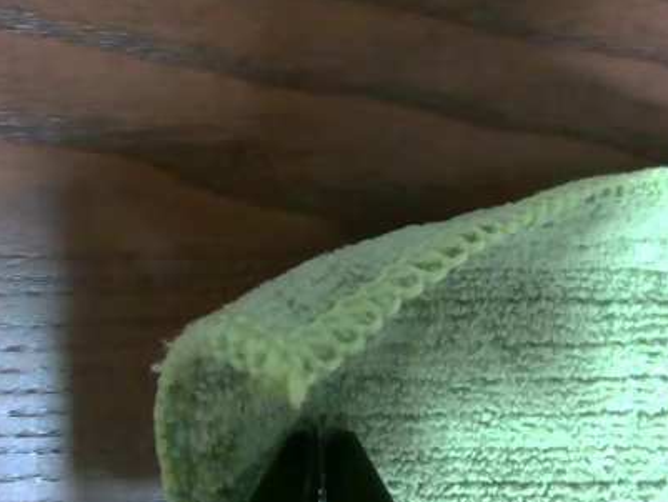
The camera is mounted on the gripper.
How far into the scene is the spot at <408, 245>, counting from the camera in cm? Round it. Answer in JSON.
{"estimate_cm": 9}
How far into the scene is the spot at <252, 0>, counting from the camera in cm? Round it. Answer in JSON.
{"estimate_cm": 8}
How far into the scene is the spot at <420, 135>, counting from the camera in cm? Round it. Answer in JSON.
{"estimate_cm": 9}
